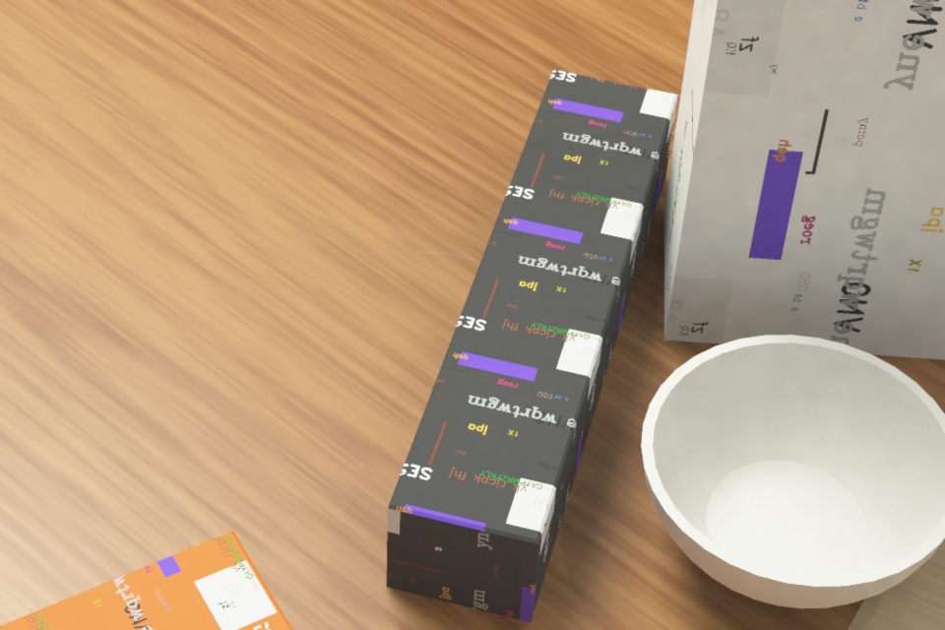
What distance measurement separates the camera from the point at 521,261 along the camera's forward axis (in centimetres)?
60.7

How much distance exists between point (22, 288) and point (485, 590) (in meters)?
0.182

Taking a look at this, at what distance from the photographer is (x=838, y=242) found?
60.3 centimetres

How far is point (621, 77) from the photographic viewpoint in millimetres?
721

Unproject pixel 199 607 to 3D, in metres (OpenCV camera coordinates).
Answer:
(-0.067, 0.072, 0.518)

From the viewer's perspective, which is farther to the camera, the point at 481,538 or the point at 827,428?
the point at 827,428

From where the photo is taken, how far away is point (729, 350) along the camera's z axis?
58.9cm

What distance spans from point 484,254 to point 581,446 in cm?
6.2

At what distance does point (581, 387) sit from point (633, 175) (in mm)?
87

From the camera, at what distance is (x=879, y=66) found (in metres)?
0.555

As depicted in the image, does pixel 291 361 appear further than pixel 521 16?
No

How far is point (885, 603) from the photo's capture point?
573mm

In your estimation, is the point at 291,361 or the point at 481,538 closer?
the point at 481,538

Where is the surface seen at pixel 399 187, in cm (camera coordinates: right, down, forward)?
(-2.4, -4.1, 67.9)

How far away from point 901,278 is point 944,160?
4.6 cm

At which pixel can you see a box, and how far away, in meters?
(531, 351), 0.583 meters

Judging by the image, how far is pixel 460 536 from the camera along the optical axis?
1.790 feet

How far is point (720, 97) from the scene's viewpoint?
56.6 centimetres
